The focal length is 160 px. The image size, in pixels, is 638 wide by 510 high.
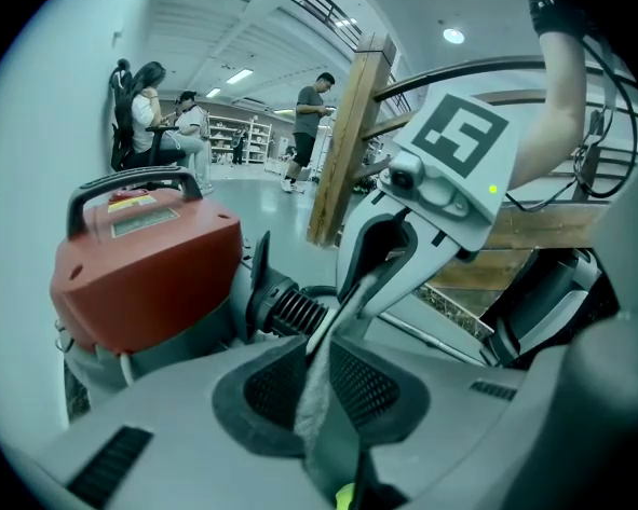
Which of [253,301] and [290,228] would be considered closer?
[253,301]

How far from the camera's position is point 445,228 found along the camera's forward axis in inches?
4.19

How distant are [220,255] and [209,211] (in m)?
0.055

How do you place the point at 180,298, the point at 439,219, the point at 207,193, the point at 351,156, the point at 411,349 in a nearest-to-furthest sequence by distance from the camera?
the point at 180,298
the point at 439,219
the point at 411,349
the point at 351,156
the point at 207,193

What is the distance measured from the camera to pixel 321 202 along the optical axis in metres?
0.927

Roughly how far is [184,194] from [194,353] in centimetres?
17.1

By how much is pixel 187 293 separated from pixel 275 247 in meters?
0.837

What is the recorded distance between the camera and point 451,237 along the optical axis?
0.104 metres

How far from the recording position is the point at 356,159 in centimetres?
77.4

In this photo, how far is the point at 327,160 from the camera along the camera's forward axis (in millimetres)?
813

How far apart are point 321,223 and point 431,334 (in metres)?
0.815

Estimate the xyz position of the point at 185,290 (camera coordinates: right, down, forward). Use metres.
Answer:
(-0.091, 0.024, 0.091)

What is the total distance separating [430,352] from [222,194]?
202.0 cm

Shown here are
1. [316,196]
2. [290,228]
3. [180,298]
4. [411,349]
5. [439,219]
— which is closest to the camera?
[180,298]

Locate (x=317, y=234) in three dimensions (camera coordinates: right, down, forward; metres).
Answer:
(-0.007, -0.129, 1.014)

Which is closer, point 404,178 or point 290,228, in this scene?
point 404,178

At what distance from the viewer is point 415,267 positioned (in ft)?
0.382

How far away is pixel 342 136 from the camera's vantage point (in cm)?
72.0

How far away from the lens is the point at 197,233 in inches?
3.94

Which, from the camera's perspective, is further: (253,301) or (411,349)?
(411,349)

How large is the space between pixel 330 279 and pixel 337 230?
0.372 m

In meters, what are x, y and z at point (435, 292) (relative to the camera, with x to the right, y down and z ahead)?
(0.637, 0.204, 0.770)

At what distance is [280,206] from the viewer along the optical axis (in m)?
1.532
